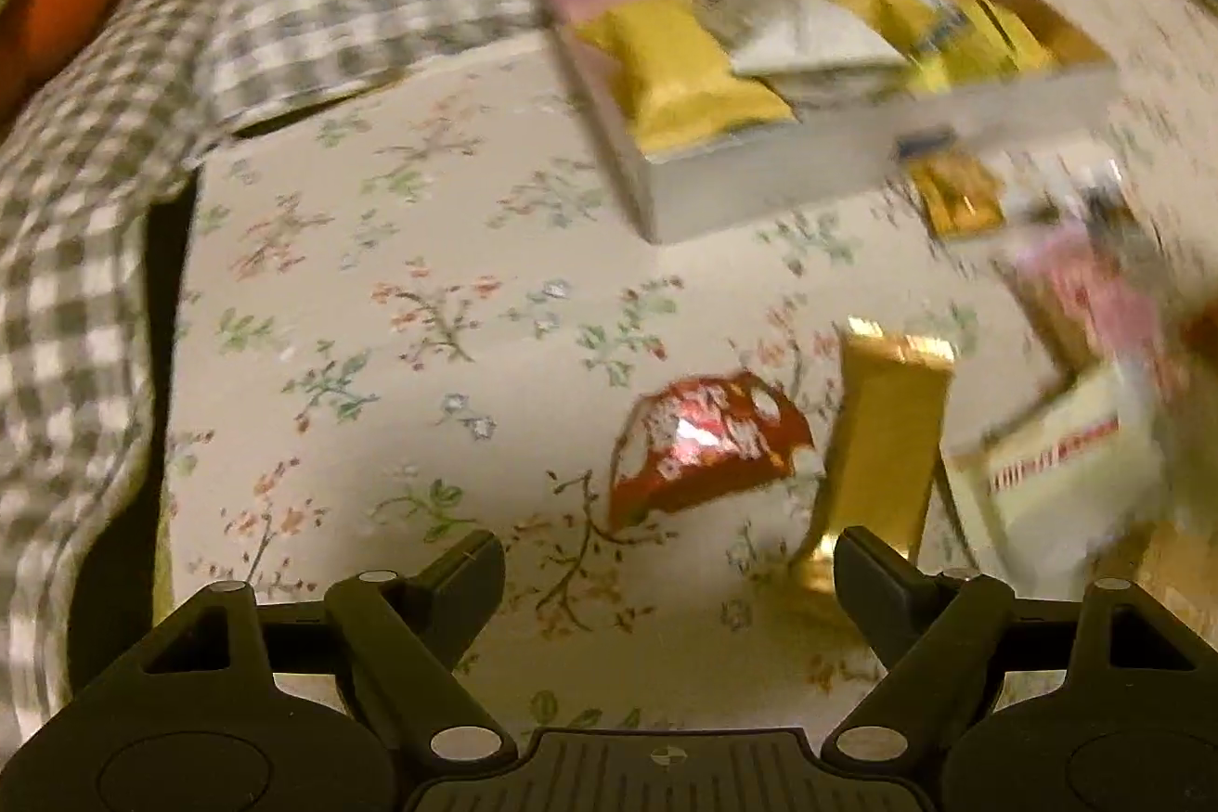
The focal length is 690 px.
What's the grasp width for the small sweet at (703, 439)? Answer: 37 mm
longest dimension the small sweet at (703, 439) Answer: 63 mm
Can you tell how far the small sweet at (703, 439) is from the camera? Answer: 200 mm
